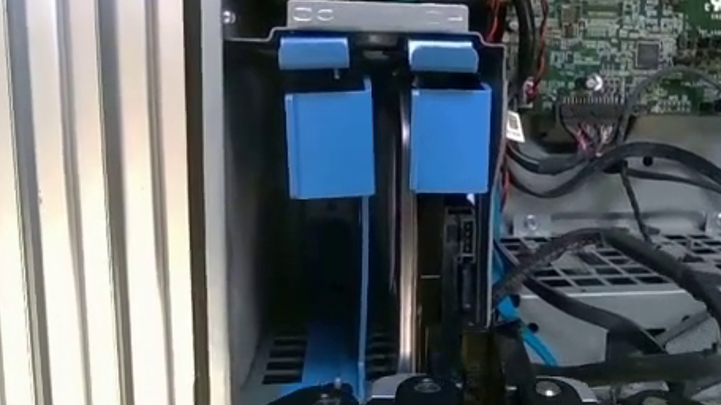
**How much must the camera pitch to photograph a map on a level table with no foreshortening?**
10 degrees

